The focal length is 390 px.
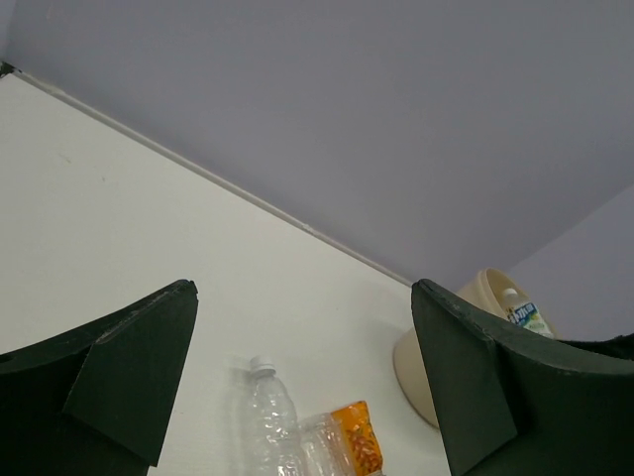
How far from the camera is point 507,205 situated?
36.66 inches

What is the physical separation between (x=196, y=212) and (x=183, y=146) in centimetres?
17.3

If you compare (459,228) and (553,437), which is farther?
(459,228)

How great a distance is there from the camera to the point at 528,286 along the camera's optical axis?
101.2 cm

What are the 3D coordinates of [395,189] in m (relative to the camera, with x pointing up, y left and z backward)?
(0.121, -0.171, -0.875)

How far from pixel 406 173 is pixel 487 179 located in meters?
0.194

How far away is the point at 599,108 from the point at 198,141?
2.660 ft

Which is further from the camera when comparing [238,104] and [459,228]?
[459,228]

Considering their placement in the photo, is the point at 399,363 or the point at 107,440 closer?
the point at 107,440

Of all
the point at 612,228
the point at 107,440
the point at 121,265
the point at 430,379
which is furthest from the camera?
the point at 612,228

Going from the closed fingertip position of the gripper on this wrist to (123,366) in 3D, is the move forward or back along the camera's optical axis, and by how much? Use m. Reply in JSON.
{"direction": "back", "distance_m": 0.055}

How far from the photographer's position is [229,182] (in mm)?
811

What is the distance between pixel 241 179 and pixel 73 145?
1.038 ft

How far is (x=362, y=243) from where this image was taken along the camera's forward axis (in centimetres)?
97.7

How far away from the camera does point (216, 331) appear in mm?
538

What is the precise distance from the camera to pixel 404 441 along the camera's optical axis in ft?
2.101

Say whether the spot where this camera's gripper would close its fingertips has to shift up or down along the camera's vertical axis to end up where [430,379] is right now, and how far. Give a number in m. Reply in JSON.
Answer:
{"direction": "down", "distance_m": 0.029}

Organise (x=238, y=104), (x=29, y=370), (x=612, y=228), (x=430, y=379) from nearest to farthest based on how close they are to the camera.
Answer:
(x=29, y=370)
(x=430, y=379)
(x=238, y=104)
(x=612, y=228)

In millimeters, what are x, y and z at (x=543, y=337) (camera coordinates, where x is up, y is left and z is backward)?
(-22, -52, -90)

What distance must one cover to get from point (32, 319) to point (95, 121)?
40.1 cm

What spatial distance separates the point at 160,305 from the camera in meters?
0.116

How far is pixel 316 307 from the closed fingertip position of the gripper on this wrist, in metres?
0.582

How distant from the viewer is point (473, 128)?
0.786m

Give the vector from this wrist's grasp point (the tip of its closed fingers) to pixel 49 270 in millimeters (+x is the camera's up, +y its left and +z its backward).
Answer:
(-14, 306, -291)

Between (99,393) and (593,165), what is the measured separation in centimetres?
105.4

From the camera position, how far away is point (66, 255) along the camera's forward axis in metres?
0.467

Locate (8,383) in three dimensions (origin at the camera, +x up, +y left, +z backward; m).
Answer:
(-0.022, 0.048, -0.059)
